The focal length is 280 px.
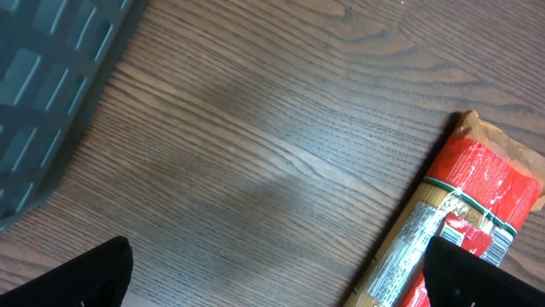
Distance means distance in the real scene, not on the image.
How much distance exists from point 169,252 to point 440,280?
194mm

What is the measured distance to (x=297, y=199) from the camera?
22.5 cm

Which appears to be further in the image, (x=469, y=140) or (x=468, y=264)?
(x=469, y=140)

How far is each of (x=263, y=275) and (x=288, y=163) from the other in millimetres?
92

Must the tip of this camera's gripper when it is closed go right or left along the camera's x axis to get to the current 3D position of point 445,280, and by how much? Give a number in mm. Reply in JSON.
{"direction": "right", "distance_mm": 51}

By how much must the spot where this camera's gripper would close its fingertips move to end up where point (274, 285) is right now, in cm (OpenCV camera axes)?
(0.2, 7.3, 12.9)

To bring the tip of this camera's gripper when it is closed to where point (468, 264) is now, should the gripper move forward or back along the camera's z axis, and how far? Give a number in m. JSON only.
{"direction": "back", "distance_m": 0.025}

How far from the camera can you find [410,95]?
0.761 ft

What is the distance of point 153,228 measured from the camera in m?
0.217

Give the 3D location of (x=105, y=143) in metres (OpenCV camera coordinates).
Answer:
(-0.131, -0.008, 0.214)

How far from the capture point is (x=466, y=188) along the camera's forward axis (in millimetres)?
200

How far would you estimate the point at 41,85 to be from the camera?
0.135 m

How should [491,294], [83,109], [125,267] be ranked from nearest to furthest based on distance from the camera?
[491,294], [125,267], [83,109]

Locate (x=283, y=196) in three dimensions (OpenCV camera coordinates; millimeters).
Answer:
(8, 34, 224)

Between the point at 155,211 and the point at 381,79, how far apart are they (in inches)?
8.37

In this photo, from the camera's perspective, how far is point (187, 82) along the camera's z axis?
0.717ft

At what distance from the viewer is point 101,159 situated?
21.4cm

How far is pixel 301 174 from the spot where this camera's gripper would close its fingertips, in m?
0.133

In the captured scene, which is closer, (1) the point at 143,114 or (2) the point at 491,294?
(2) the point at 491,294

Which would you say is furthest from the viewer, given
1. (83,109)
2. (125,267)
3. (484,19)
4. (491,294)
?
(484,19)

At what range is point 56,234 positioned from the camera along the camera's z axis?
8.34 inches

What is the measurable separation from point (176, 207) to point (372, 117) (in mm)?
175

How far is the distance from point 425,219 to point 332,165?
7.8 cm

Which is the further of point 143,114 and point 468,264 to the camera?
point 143,114

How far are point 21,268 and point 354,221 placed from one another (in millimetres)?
263

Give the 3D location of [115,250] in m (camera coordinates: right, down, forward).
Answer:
(-0.049, 0.030, 0.085)

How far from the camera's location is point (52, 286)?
63mm
